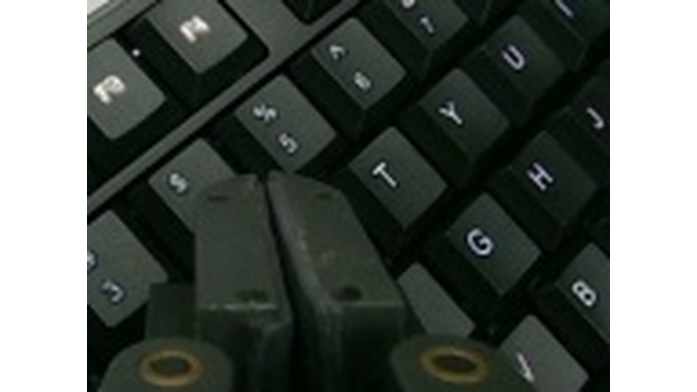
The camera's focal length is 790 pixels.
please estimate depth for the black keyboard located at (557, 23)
16.1 cm

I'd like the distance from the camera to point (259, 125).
12.8 cm

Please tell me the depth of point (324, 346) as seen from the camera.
7.6 cm

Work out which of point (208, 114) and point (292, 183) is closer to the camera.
point (292, 183)

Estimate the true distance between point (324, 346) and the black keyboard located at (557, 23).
10.6 cm

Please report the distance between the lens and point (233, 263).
8.4 cm

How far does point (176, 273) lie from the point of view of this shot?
11.7 cm

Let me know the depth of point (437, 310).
13.1 cm

